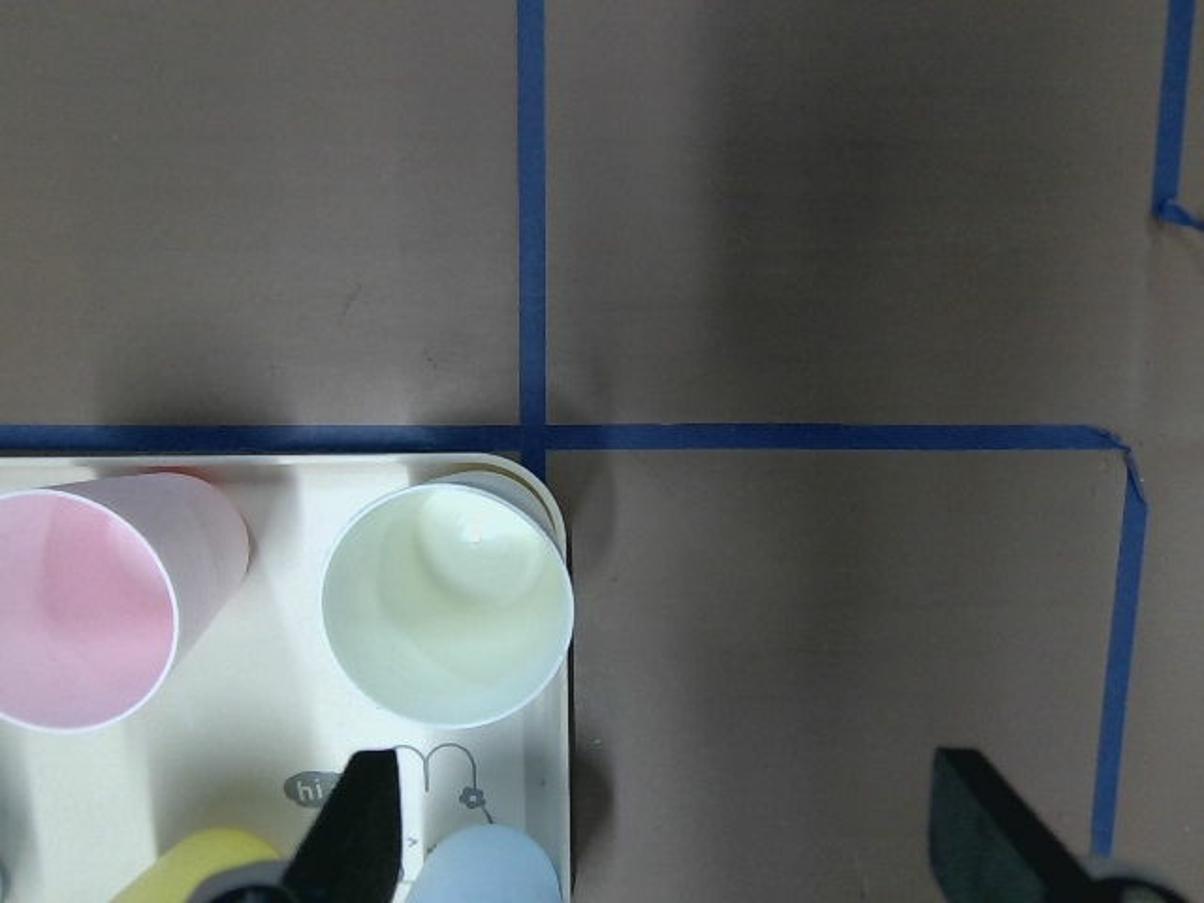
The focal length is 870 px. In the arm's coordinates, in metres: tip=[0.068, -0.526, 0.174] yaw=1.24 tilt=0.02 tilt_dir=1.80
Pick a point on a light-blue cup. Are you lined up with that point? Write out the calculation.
Light-blue cup: at (491, 864)
Going straight down, the gripper lands at: (633, 551)
Gap right in the image ≈ -0.057 m
Gap up in the image ≈ -0.111 m
Image right, in the arm's axes = (cos(yaw), sin(yaw)) = (cos(1.24), sin(1.24)) = (0.325, 0.946)
Image up, in the arm's axes = (-sin(yaw), cos(yaw)) = (-0.946, 0.325)
Move = gap right × image right + gap up × image up = -0.057 × (0.325, 0.946) + (-0.111) × (-0.946, 0.325) = (0.086, -0.090) m
Target = tip + move = (0.068, -0.526) + (0.086, -0.090) = (0.154, -0.616) m
Distance to move = √(0.086² + (-0.090)²) = 0.124 m
Lined up (within 0.02 m)? 0.124 ≥ 0.02, so no
